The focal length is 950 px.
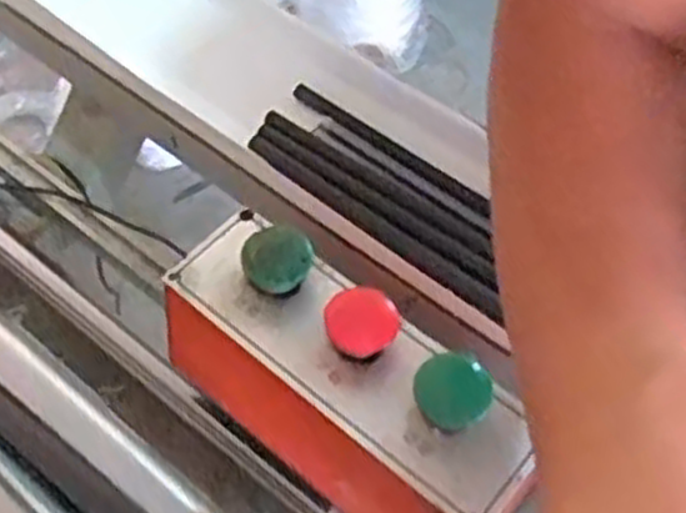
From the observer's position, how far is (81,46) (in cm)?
67.8

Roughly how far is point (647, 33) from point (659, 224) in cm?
7.5

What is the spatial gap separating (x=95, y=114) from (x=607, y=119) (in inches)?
23.44

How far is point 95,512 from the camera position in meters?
0.427

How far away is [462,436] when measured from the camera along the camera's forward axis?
495 millimetres

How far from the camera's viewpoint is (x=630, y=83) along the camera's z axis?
36.5 cm

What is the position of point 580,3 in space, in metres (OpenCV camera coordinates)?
(0.092, -0.098, 0.361)

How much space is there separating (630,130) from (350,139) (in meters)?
0.363

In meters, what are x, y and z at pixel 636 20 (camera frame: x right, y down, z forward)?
(0.114, -0.091, 0.363)

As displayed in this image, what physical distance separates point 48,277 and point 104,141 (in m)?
0.161

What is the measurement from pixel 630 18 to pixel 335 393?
24.8cm

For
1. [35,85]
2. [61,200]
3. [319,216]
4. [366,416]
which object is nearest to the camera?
[366,416]

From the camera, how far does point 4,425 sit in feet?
1.481

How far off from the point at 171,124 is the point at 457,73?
1154 mm

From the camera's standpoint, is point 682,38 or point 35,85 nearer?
point 682,38

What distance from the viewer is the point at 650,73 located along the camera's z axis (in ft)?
1.202

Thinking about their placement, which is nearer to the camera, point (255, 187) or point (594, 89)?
point (594, 89)

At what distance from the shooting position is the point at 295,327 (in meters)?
0.526

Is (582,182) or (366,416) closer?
(582,182)

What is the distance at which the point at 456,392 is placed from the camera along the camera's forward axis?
51.4 cm

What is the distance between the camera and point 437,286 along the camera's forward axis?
0.602 m

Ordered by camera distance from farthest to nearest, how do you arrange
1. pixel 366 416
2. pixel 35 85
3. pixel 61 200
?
pixel 35 85, pixel 61 200, pixel 366 416

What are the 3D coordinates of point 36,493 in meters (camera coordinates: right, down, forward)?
(-0.135, 0.104, 0.427)
